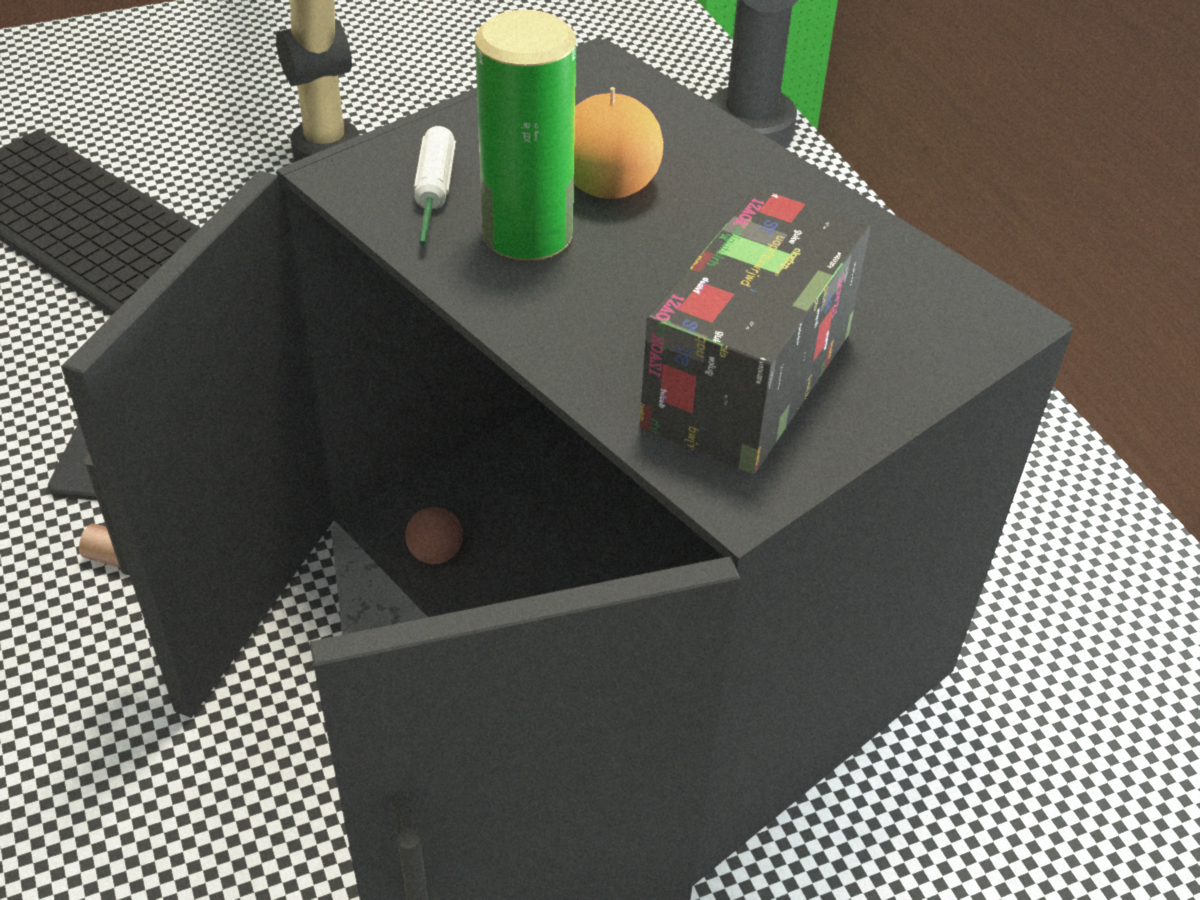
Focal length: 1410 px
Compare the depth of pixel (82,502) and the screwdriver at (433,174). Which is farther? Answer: pixel (82,502)
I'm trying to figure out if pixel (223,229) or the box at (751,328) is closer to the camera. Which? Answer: box at (751,328)
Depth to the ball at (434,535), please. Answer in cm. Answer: 103.9
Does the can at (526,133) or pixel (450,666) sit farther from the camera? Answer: can at (526,133)
